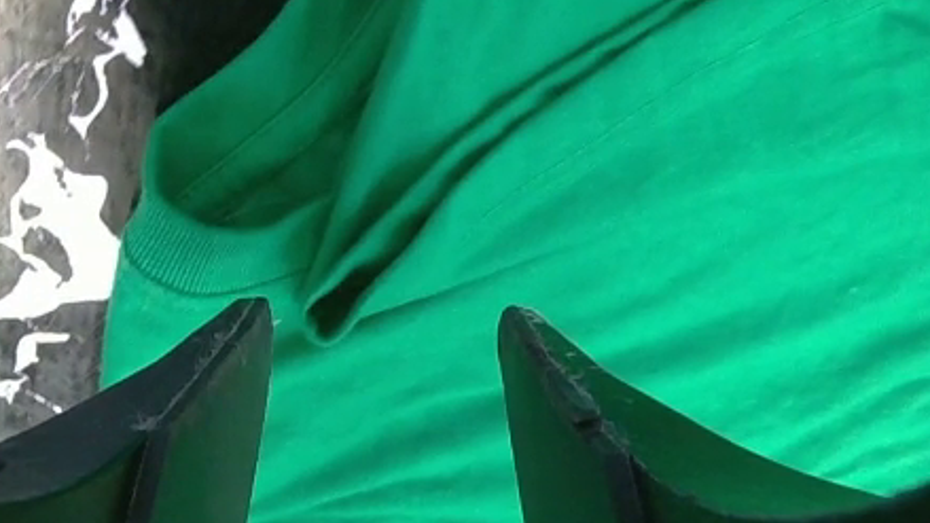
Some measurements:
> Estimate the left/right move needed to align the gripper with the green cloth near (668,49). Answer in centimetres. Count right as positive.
6
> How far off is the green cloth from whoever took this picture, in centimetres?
18
